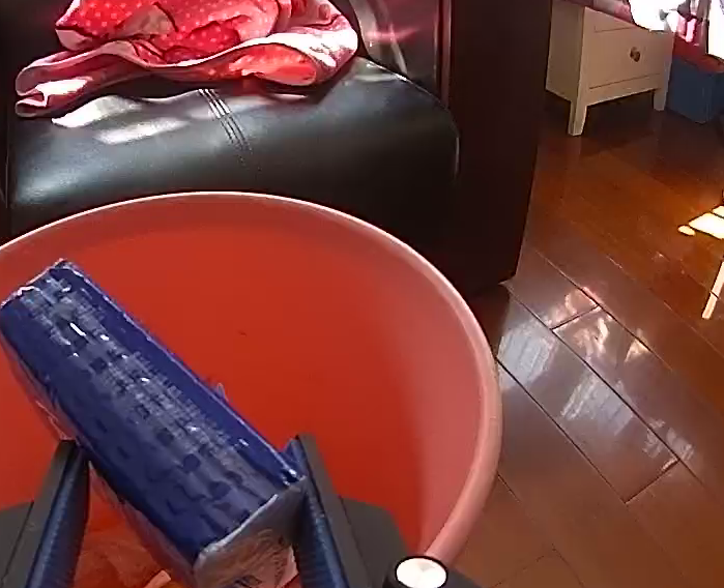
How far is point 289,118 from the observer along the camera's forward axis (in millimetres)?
742

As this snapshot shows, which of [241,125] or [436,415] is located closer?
[436,415]

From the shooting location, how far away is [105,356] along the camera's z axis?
11.2 centimetres

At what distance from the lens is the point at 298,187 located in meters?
0.724

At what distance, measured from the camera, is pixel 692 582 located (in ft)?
2.157

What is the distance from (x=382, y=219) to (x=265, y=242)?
52.2 centimetres

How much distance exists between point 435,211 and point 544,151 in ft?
2.539

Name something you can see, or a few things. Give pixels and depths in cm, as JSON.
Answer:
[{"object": "bucket", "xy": [391, 322], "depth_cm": 25.6}, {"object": "blue tissue pack", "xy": [142, 405], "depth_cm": 10.6}, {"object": "black armchair", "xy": [214, 146], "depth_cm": 69.1}, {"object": "red dotted cloth", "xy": [194, 22], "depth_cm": 82.9}]

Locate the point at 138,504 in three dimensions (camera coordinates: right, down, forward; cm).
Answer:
(-3.5, 3.5, 9.6)

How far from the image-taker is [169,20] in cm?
81.2

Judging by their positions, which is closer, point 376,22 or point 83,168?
point 83,168

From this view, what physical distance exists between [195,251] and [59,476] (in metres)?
0.200

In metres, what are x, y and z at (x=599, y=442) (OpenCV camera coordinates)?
(0.336, 0.197, 0.824)

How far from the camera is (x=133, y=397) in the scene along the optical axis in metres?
0.107

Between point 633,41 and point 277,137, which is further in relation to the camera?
point 633,41

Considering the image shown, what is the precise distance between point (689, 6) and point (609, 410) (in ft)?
2.707

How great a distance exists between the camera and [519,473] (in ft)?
2.575

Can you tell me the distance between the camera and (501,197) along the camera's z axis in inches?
36.37
